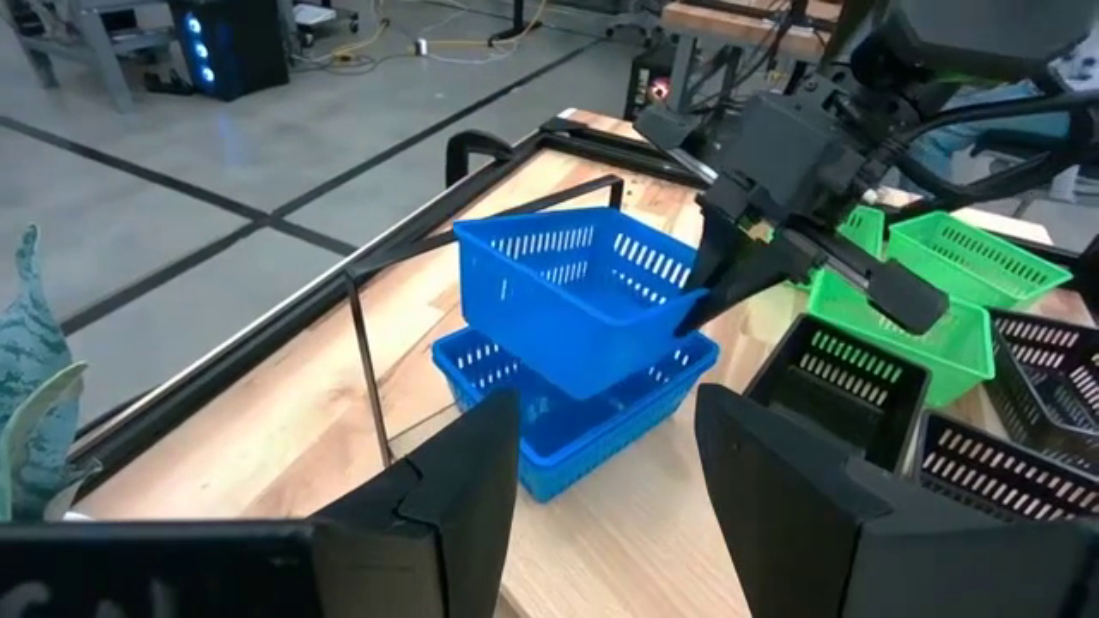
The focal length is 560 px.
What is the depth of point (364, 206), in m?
2.25
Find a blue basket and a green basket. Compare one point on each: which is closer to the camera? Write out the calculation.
Blue basket: pixel (574, 273), depth ≈ 39.0 cm
Green basket: pixel (952, 335), depth ≈ 54.2 cm
Comparison: 39.0 < 54.2
Answer: blue basket
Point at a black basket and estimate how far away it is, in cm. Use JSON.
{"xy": [1048, 351], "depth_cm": 54.0}
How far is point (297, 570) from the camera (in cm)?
3.6
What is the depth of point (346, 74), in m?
3.44
